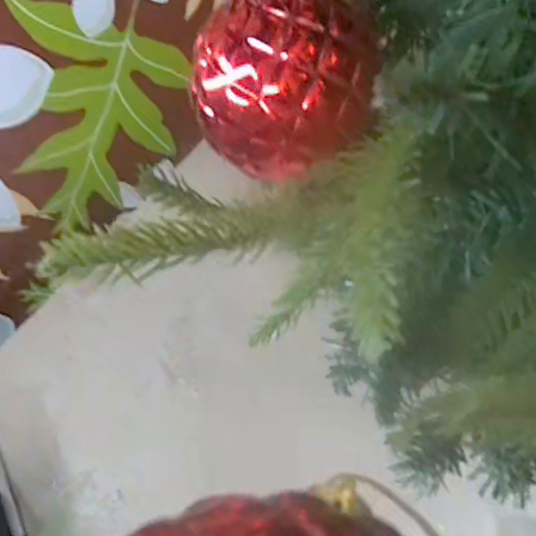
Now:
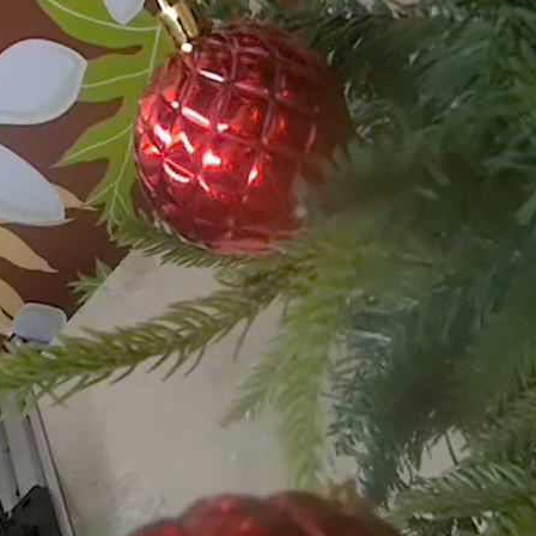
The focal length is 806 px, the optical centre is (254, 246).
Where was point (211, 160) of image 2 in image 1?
[269, 88]
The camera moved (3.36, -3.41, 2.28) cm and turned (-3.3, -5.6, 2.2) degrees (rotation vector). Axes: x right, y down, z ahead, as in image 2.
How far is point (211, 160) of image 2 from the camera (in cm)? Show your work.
Match in image 1: (269, 88)
Lens distortion: small, but non-square pixels can throw off triangulation
Estimated depth ≈ 18.6 cm
